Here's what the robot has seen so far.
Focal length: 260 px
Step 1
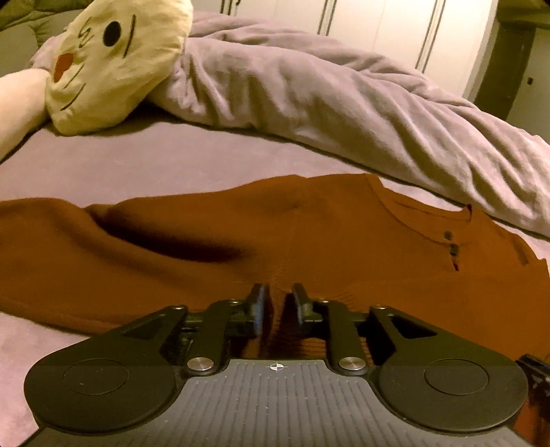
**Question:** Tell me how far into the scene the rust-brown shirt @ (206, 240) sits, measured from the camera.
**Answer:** 0.177 meters

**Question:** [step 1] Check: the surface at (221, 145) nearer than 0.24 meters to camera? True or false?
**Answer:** False

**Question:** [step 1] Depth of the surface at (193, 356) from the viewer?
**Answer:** 0.063 meters

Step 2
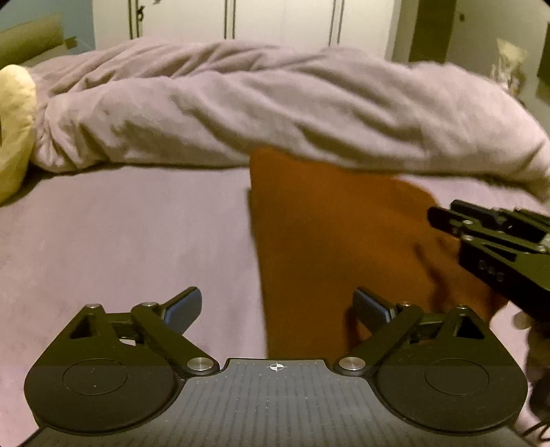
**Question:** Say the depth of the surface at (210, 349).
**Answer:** 0.190 meters

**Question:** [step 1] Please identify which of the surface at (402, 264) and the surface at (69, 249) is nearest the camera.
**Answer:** The surface at (69, 249)

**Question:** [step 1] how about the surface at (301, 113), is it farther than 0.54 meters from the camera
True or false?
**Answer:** False

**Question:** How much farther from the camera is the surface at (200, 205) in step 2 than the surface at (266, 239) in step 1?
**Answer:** 0.116 meters

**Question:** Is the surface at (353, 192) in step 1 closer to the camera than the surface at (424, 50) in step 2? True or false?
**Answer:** True

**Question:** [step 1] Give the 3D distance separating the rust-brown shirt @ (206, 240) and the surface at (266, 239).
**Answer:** 0.047 meters

